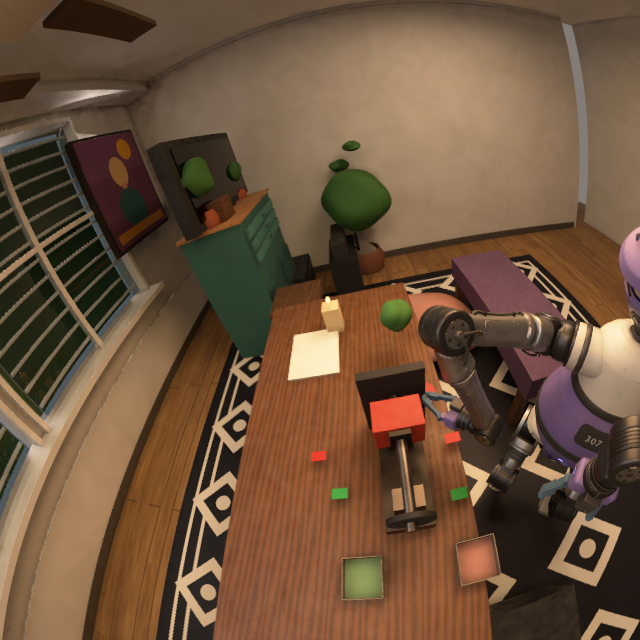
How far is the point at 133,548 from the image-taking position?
1268mm

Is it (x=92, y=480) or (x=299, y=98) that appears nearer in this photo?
(x=92, y=480)

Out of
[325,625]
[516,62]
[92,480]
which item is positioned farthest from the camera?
[516,62]

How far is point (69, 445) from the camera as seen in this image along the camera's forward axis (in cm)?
133.0

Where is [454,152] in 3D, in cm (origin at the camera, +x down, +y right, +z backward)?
(-182.1, 146.3, -254.1)

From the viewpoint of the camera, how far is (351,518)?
71.9 cm

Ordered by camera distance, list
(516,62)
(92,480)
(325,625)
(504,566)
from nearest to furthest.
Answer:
(325,625), (504,566), (92,480), (516,62)

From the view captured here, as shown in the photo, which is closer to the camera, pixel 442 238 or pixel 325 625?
pixel 325 625

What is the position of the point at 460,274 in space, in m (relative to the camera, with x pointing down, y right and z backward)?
(-0.331, 1.021, -1.914)

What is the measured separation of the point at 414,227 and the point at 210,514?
3.37 meters

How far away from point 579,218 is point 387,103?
136.64 inches

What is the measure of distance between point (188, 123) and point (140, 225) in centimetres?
125.0

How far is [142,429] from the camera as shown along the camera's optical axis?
2069mm

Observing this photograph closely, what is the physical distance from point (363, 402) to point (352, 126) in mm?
2750

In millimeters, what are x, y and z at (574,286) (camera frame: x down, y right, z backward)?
(-331, 2511, -2058)

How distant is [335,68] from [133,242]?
2.58 m

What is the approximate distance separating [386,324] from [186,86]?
3189 millimetres

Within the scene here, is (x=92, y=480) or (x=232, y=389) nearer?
(x=92, y=480)

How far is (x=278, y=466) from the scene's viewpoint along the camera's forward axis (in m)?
0.93

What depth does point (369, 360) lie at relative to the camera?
3.988 feet

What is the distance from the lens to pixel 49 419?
1.27 m

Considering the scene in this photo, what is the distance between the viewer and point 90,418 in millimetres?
1590

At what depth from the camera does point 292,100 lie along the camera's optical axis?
2.31 metres
